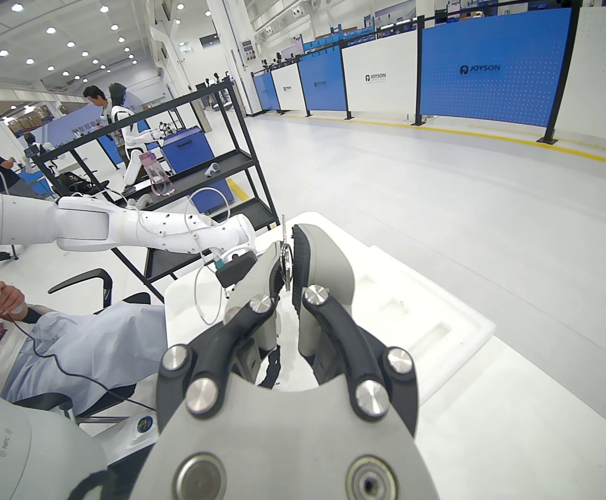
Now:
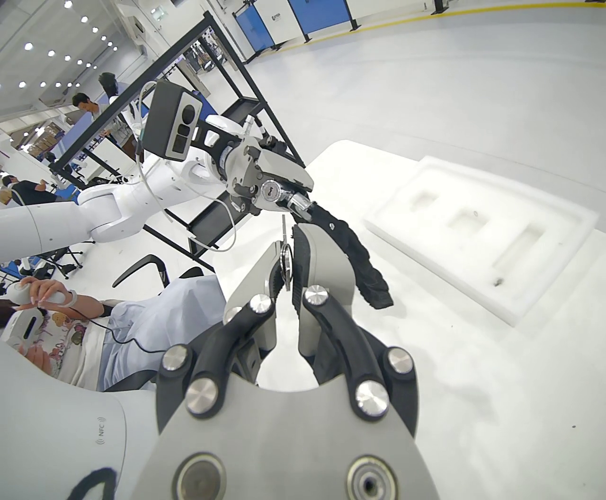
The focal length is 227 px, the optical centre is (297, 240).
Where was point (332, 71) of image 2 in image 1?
[323, 146]
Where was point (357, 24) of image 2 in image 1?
[351, 116]
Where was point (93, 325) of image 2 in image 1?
[15, 328]
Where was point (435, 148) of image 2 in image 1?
[393, 234]
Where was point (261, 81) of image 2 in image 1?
[260, 137]
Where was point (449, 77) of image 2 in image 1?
[414, 179]
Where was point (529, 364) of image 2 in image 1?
[424, 444]
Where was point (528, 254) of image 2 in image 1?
[435, 346]
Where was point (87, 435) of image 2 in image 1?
out of view
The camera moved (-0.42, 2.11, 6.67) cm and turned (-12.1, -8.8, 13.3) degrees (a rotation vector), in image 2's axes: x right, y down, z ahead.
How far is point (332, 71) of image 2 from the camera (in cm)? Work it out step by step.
Match in image 1: (323, 146)
Lens distortion: too large to triangulate
Depth ≈ 272.4 cm
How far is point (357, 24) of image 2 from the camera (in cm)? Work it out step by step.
Match in image 1: (351, 116)
Lens distortion: too large to triangulate
Depth ≈ 316.6 cm
